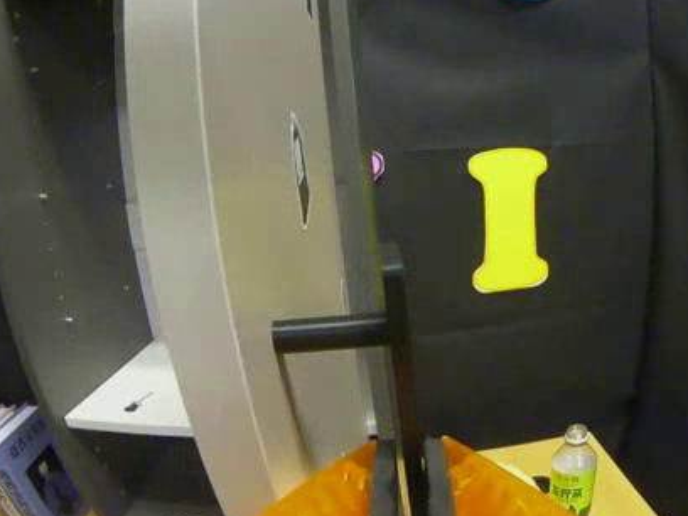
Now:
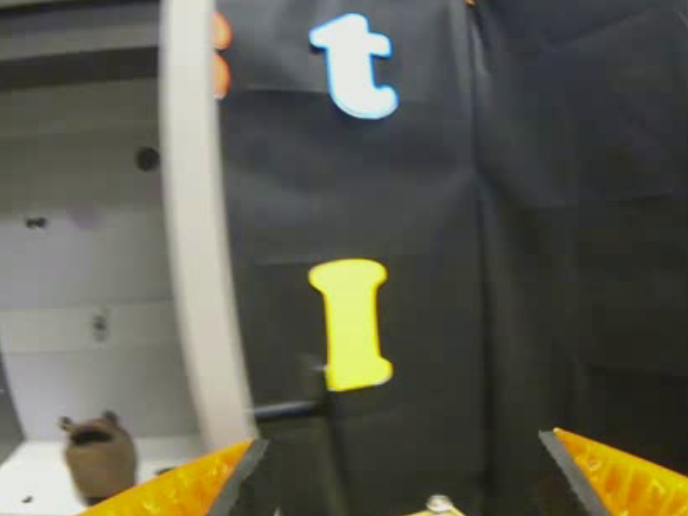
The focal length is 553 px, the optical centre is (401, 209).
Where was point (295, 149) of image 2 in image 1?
[452, 29]
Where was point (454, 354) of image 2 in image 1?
[619, 258]
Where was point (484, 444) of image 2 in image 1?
[638, 364]
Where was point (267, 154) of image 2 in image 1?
[421, 34]
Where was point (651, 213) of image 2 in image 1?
out of view
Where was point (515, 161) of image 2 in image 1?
out of view
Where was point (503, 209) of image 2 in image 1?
[680, 105]
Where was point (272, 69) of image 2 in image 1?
out of view
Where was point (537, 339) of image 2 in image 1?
out of view
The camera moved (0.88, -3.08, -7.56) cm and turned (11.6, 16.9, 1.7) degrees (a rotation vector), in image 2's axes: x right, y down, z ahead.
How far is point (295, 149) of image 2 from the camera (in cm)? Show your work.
Match in image 1: (452, 29)
Lens distortion: too large to triangulate
Depth ≈ 103.5 cm
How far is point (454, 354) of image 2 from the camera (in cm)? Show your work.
Match in image 1: (619, 258)
Lens distortion: too large to triangulate
Depth ≈ 111.9 cm
